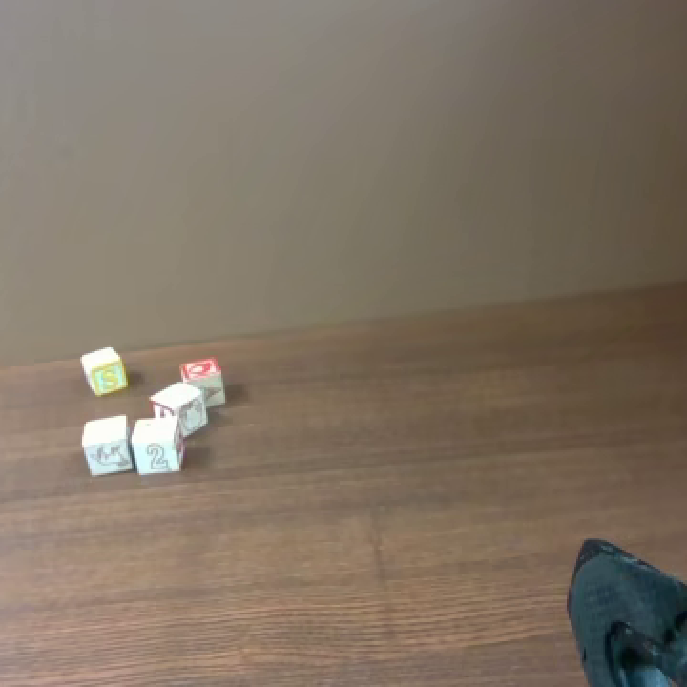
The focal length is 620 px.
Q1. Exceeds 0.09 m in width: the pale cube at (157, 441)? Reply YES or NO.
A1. NO

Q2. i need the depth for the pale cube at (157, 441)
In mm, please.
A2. Its depth is about 432 mm.

